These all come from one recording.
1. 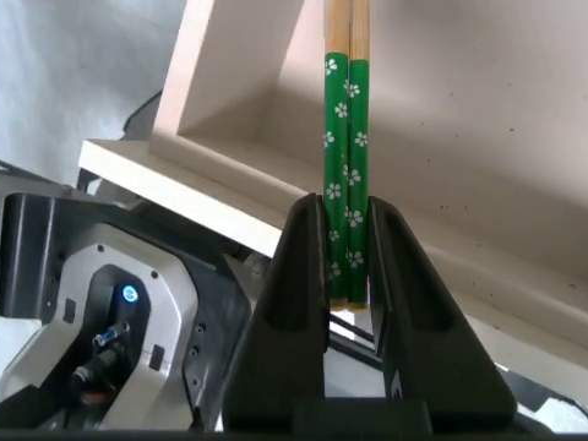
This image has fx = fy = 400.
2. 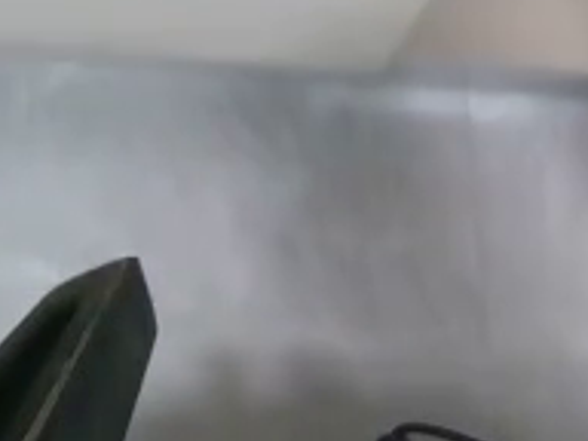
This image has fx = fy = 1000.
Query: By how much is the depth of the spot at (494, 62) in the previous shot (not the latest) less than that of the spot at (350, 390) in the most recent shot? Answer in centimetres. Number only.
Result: 53.6
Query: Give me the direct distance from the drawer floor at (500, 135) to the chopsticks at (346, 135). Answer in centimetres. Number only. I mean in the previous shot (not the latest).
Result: 27.3
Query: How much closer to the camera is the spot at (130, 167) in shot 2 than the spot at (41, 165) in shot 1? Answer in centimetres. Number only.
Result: 15.8
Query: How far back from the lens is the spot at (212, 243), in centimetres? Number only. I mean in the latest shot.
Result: 87.6
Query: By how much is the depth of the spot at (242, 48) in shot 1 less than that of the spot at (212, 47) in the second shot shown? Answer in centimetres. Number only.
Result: 43.9
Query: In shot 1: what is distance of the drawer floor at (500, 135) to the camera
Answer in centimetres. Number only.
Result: 33.9
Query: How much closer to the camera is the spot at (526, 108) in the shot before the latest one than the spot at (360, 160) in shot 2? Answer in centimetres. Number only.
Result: 59.8
